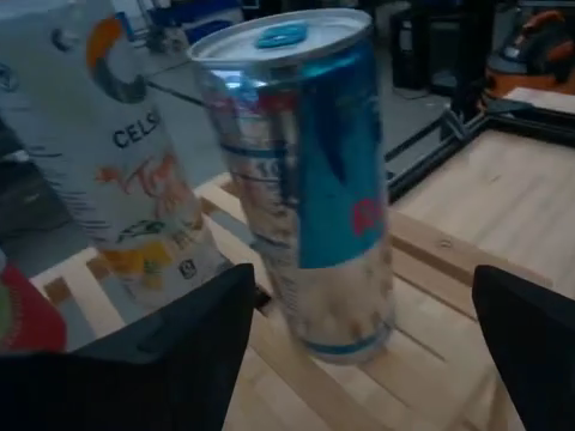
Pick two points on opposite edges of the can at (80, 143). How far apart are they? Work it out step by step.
True size ≈ 5.2 cm
Edge pixels: (38, 167), (154, 104)
Size in pixels = √((154 - 38)² + (167 - 104)²) = 132 px
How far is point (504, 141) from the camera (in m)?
0.623
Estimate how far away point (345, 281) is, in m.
0.142
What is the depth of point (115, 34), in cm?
15.3
